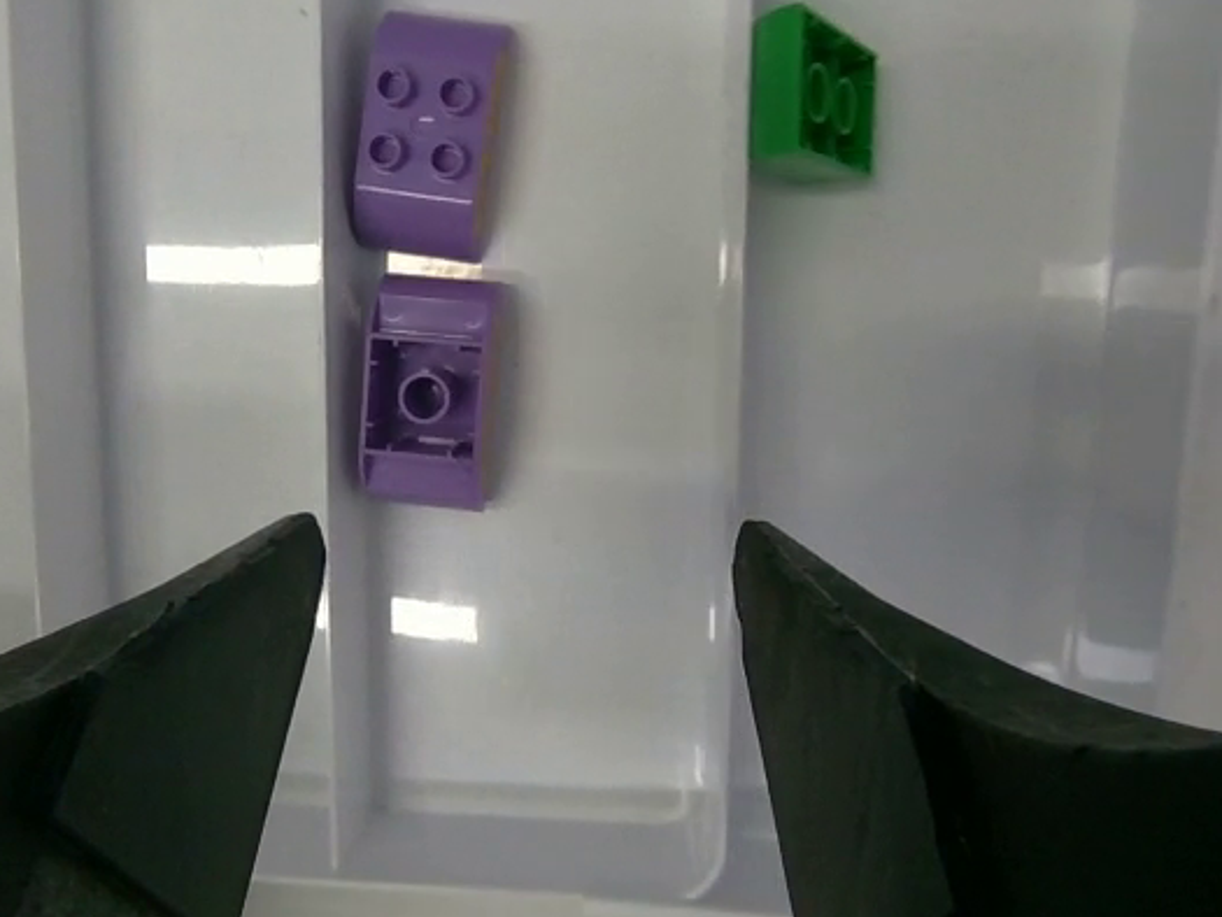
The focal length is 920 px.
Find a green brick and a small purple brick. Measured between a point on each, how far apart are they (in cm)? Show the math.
Green brick: pixel (808, 73), depth ≈ 20.5 cm
Small purple brick: pixel (422, 198), depth ≈ 23.3 cm
Gap in the image plane ≈ 9.4 cm
Depth gap = 23.3 - 20.5 = 2.8 cm
Straight-line distance = √(gap in the image plane² + depth gap²) = √(9.4² + 2.8²) = 9.8 cm
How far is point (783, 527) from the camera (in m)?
0.257
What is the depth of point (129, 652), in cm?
8.9
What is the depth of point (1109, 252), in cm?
24.1
